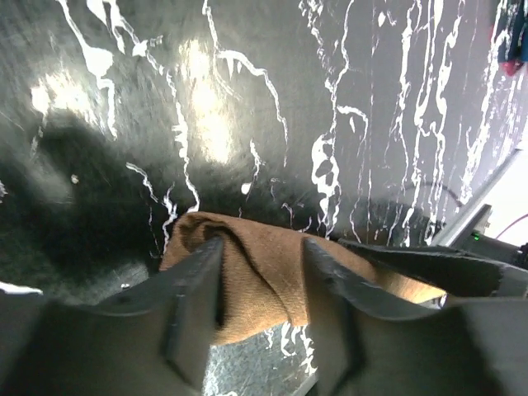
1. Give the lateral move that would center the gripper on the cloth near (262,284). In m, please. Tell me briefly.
Around 0.001 metres right.
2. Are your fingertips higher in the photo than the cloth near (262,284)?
Yes.
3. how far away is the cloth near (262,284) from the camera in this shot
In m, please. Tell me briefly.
About 0.149 metres.
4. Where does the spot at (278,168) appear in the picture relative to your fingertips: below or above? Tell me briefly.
The spot at (278,168) appears above the fingertips in the picture.
